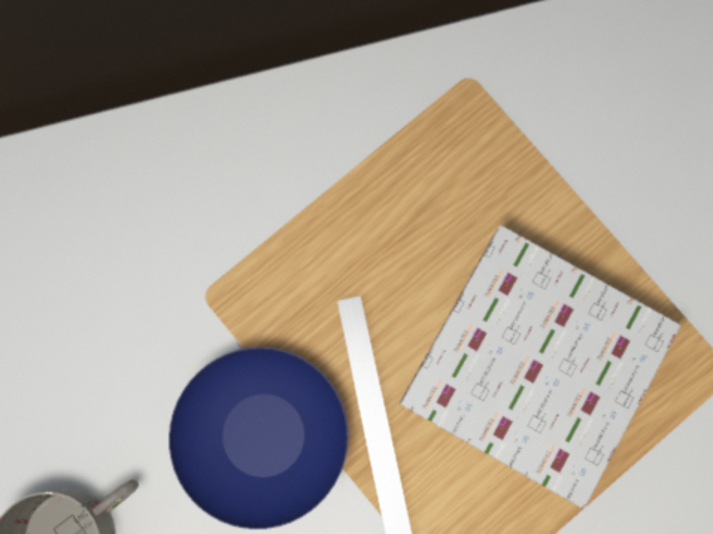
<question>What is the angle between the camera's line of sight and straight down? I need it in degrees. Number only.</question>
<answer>7</answer>
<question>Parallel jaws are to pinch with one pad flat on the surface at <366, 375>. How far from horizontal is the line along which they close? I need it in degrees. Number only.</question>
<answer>90</answer>
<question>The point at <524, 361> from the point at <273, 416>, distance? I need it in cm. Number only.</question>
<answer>24.5</answer>
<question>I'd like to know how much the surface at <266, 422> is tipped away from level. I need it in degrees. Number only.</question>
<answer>0</answer>
